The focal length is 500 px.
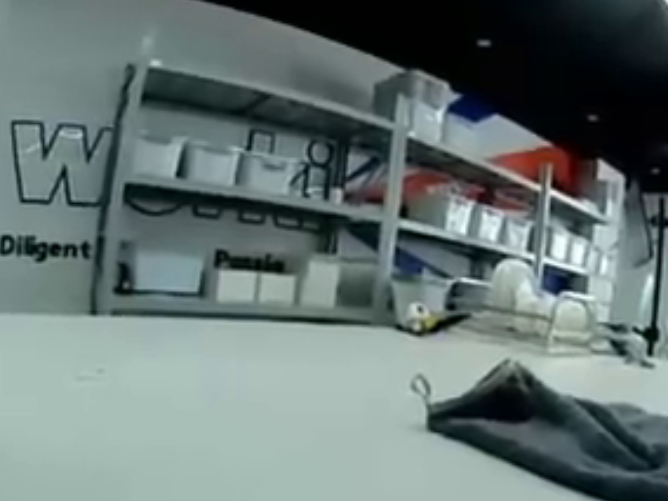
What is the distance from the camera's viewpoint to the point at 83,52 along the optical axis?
2.49 meters

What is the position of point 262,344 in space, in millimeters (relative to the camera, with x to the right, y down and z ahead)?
(-134, 172, 905)

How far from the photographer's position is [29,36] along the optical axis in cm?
228.5

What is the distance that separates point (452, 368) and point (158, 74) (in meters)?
2.09

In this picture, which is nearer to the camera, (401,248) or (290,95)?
(290,95)

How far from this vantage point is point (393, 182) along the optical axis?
2837mm

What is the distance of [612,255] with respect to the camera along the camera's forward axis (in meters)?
4.70

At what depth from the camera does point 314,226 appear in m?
3.34

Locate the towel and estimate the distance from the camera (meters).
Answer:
[596,448], 0.365 meters

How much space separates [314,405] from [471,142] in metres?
3.22

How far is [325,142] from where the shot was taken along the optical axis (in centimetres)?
338.8

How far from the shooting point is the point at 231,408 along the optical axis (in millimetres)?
462

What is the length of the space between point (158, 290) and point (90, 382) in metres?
2.06

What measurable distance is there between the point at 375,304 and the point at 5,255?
6.906ft

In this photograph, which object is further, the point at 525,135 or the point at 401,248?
the point at 525,135

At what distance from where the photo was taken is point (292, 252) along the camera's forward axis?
325.7 centimetres

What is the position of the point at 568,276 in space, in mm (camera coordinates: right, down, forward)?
(2386, 185, 4717)

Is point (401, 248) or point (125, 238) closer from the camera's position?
point (125, 238)
